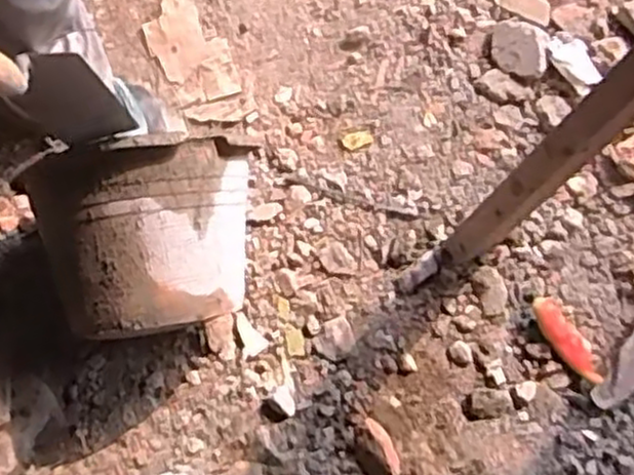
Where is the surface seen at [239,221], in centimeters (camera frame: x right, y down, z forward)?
(-8.6, -2.0, 86.3)

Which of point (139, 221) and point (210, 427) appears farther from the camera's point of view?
point (210, 427)

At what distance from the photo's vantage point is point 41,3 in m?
0.778

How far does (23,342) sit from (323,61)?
0.541 m

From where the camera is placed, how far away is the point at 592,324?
98.8 cm

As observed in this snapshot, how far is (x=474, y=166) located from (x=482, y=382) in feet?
0.911

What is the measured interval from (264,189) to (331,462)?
34.8 centimetres

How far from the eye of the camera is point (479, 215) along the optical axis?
36.44 inches

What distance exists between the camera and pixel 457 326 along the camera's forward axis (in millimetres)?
989

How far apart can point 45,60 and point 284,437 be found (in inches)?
20.07

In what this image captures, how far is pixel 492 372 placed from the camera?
977mm

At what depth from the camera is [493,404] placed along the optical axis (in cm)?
96.5

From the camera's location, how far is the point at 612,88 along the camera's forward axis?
0.720m

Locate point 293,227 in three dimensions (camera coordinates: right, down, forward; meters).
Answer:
(-0.031, -0.015, 1.022)

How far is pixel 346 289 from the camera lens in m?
0.999

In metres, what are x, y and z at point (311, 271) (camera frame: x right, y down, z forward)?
(-0.008, 0.041, 1.005)

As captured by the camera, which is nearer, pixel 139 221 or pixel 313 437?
pixel 139 221

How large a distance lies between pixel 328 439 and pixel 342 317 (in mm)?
145

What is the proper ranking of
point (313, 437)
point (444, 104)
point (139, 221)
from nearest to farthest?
1. point (139, 221)
2. point (313, 437)
3. point (444, 104)

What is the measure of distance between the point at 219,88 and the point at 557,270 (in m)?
0.507

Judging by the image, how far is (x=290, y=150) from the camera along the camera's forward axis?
41.49 inches

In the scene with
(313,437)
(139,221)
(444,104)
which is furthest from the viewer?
(444,104)
